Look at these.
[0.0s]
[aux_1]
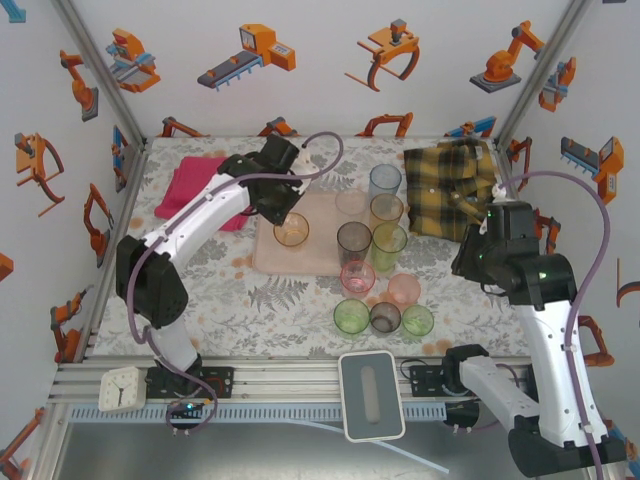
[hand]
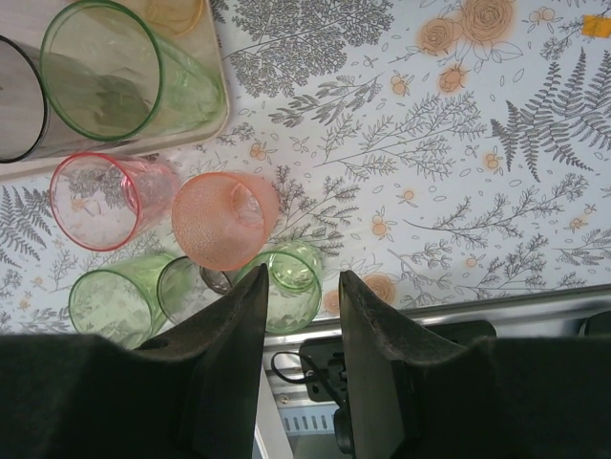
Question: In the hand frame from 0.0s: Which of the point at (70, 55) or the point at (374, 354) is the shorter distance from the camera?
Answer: the point at (374, 354)

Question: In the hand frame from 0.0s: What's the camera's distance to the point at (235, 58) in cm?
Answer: 35.4 cm

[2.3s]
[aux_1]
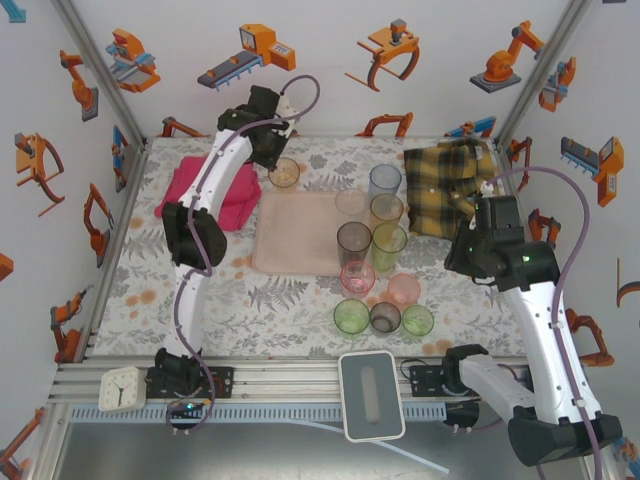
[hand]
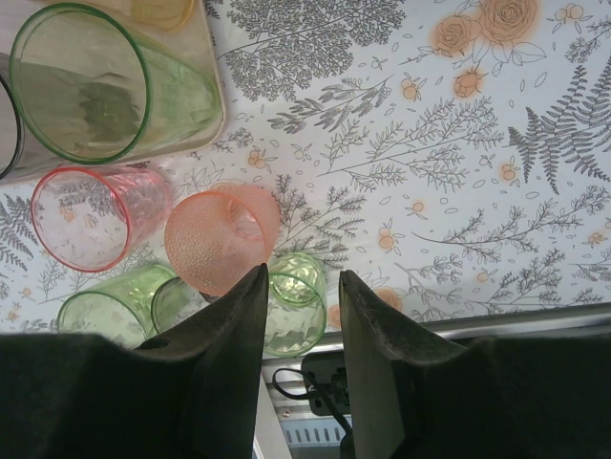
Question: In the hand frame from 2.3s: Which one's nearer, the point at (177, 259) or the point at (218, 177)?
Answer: the point at (177, 259)

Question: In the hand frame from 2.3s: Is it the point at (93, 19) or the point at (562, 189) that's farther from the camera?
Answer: the point at (562, 189)

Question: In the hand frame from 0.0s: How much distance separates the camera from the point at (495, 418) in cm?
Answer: 3.3 cm

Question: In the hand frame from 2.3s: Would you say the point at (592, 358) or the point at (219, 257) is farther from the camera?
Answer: the point at (219, 257)

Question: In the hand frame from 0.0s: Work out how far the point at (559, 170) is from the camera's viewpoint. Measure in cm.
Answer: 33.2 cm

